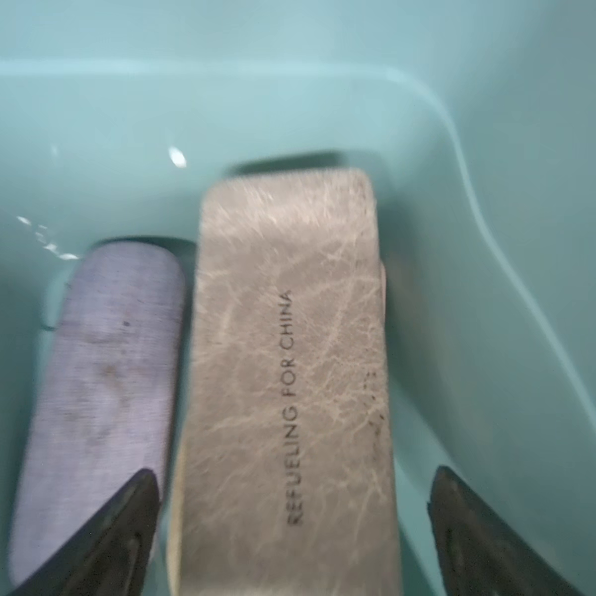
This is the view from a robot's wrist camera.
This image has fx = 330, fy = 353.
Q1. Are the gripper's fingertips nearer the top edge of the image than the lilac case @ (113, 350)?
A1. No

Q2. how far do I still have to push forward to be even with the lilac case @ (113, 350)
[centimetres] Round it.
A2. Approx. 7 centimetres

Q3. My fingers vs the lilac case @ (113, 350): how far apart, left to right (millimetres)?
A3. 88 millimetres to the left

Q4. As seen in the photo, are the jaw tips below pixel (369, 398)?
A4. Yes

